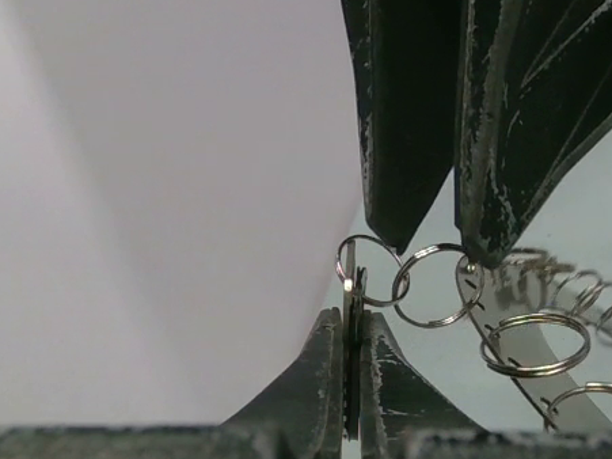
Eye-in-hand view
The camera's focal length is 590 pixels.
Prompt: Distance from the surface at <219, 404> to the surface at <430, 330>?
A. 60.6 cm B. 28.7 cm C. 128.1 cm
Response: B.

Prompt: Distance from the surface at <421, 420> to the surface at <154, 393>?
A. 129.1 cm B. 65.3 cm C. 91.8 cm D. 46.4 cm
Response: B.

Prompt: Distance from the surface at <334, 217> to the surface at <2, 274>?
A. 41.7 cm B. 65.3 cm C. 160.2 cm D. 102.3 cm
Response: A.

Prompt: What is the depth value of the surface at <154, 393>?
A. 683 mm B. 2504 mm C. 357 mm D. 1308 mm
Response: A.

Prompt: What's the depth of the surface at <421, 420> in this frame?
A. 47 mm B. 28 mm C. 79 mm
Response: C.

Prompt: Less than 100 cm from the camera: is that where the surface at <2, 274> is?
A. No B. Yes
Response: B.

